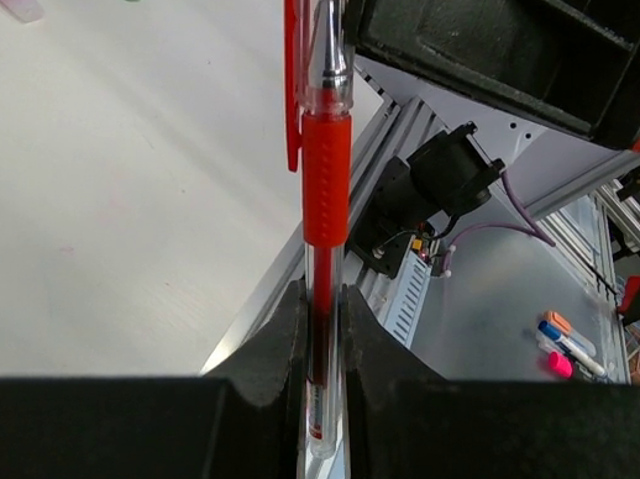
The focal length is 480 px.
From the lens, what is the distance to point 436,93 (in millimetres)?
811

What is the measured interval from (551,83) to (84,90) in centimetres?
40.3

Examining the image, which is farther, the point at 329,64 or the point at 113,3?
the point at 113,3

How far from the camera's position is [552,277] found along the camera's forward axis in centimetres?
80.8

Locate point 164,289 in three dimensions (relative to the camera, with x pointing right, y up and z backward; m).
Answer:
(-0.120, -0.039, -0.376)

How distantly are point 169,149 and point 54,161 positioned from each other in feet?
0.33

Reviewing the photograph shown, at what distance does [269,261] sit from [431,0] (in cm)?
37.5

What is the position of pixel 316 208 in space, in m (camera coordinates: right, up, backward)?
(-0.001, 0.007, -0.108)

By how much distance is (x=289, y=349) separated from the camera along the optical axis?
0.09 meters

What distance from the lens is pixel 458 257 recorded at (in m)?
0.65

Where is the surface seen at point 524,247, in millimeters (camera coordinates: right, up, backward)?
(343, -14, -796)

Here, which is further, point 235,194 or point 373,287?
point 373,287

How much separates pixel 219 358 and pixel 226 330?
0.081 feet

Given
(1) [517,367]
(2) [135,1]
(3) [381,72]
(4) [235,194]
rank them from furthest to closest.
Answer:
(3) [381,72], (1) [517,367], (2) [135,1], (4) [235,194]

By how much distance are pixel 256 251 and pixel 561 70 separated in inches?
13.77

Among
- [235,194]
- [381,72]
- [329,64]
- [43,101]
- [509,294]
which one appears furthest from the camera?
[381,72]

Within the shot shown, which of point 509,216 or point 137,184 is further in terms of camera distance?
point 509,216

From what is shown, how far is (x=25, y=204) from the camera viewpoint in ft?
1.12

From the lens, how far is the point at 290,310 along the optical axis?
11.6cm

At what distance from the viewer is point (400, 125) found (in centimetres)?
73.2

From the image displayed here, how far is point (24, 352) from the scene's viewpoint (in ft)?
0.98

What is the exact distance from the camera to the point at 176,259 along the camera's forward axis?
1.294ft

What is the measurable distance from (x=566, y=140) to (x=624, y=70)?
73.0 cm
